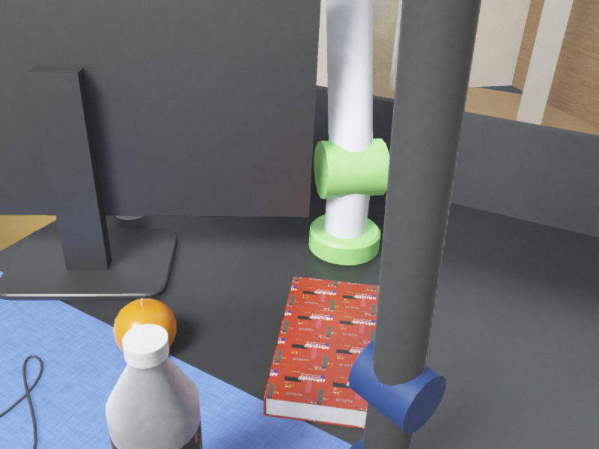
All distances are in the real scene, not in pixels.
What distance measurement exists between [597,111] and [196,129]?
12.604 feet

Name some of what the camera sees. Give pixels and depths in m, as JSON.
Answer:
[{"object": "book", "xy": [321, 352], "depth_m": 0.633}, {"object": "monitor", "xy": [147, 130], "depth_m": 0.711}]

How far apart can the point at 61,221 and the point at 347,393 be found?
0.426 metres

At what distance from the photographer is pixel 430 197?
13.28 inches

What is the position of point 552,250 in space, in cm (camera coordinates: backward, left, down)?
(-89.2, -39.4, 4.0)

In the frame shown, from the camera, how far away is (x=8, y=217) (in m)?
1.874

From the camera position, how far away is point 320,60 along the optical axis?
13.693ft

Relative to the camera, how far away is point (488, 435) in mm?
577

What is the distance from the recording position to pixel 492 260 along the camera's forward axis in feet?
2.818

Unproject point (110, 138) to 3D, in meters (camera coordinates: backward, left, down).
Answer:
(-0.713, 0.236, -0.108)

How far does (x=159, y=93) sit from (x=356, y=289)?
34.5 cm

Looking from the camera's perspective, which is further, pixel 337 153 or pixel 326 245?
pixel 326 245

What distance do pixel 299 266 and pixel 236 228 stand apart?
0.141 meters

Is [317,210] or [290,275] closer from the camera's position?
[290,275]

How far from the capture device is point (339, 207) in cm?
80.8

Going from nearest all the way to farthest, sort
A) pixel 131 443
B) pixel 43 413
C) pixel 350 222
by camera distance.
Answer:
pixel 131 443, pixel 43 413, pixel 350 222

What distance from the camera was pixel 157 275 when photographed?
77.4cm

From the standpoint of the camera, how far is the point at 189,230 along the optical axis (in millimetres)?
899
